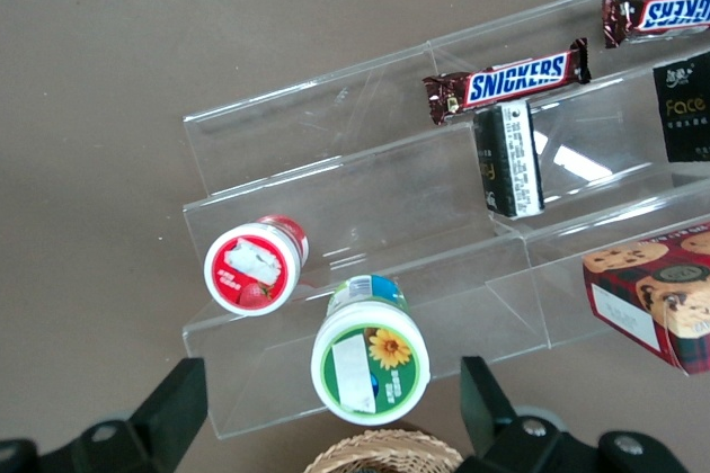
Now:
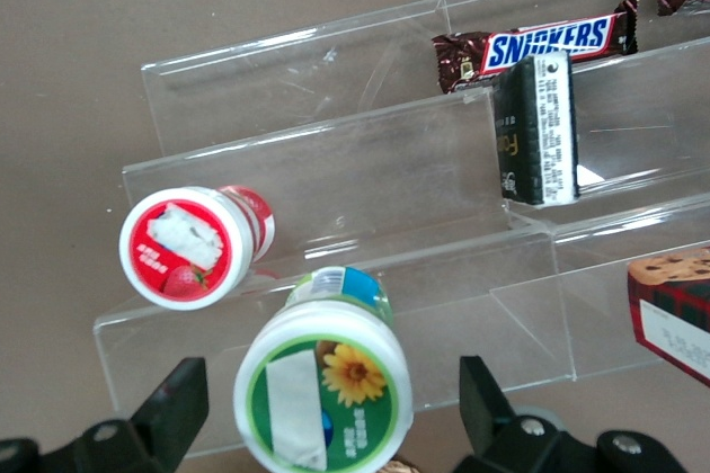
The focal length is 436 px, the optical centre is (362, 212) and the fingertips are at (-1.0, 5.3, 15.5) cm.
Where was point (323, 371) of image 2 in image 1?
[369, 347]
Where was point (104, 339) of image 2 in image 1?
[190, 342]
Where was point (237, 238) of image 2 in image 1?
[291, 260]
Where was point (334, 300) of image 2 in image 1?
[369, 300]
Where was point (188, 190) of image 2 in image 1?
[252, 228]
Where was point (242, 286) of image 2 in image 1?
[293, 295]
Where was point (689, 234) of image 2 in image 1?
[632, 229]
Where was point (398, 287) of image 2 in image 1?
[411, 287]
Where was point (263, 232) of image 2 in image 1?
[301, 251]
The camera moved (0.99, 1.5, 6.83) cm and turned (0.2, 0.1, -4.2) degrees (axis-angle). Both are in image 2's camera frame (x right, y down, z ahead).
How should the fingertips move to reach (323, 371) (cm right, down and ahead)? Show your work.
Match in image 1: (369, 347)
Lens distortion: small
With the camera's turn undone = (369, 347) rotated by (-0.2, -0.1, 4.2) degrees = (358, 349)
Parallax in x = 358 - 323 = 35 px
Pixels from centre = 358 - 362 = -4 px
Depth = (focal length · move right - pixels from centre · move ahead) / parallax = (436 · 0.99 - (-4) · 6.83) / 35 = (431.64 - (-27.32)) / 35 = 458.96 / 35 = 13.1 cm
Right of the camera = (x - centre x) · depth / focal length = (323 - 362) · 13.1 / 436 = -1.2 cm
Down from the camera = (y - centre y) · depth / focal length = (371 - 212) · 13.1 / 436 = 4.8 cm
From the fingertips = (right, down, depth) - fingertips = (-1.2, 4.8, 13.1) - (-1.0, 5.3, 15.5) = (-0.2, -0.5, -2.4) cm
Between the fingers? yes
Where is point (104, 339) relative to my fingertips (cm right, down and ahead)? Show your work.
Match in image 1: (190, 342)
Lens distortion: small
With the camera's turn undone = (190, 342) rotated by (-0.2, -0.1, 4.2) degrees = (180, 331)
Parallax in x = 180 - 104 = 76 px
Pixels from centre = 180 - 362 = -182 px
Depth = (focal length · move right - pixels from centre · move ahead) / parallax = (436 · 0.99 - (-182) · 6.83) / 76 = (431.64 - (-1243.06)) / 76 = 1674.7 / 76 = 22.0 cm
Right of the camera ≈ -13.2 cm
Down from the camera ≈ 6.5 cm
From the fingertips = (right, down, depth) - fingertips = (-13.2, 6.5, 22.0) - (-1.0, 5.3, 15.5) = (-12.2, 1.2, 6.5) cm
Between the fingers? no
